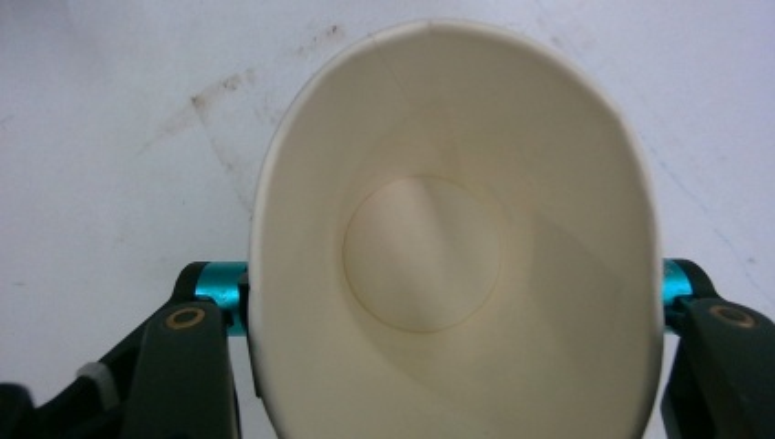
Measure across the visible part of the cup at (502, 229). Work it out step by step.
Physical span ≈ 7.4 cm
Edge pixels: (253, 229), (655, 229)
Span in pixels = 655 - 253 = 402 px
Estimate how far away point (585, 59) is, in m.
0.17
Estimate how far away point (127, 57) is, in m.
0.18
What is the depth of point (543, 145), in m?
0.09
